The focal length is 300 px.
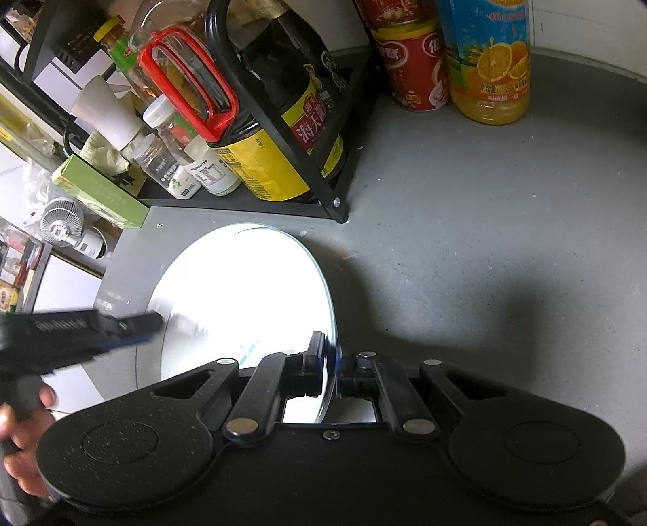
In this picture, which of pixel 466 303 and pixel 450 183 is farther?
pixel 450 183

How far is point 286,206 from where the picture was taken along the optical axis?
26.6 centimetres

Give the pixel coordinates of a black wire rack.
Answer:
[324, 190]

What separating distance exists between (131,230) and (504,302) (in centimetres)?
53.0

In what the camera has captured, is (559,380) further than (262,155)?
No

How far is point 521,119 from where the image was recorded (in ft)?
0.731

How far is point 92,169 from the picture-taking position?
0.324 meters

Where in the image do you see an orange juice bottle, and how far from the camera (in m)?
(489,61), 0.170 m

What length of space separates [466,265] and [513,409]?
0.526 feet

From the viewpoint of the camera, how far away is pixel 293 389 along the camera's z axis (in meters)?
0.096

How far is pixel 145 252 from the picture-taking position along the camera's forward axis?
381 millimetres

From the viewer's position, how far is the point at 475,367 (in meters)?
0.172

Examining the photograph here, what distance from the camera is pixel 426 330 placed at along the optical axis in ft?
0.642

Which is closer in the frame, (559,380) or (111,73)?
(559,380)

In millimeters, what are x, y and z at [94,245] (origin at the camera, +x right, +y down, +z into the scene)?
(-1030, -83, 1029)

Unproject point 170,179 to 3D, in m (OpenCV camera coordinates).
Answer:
(-0.199, -0.107, 0.332)

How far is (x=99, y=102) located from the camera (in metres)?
0.247

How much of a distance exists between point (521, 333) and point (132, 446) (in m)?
0.209

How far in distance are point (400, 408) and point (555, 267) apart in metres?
0.184
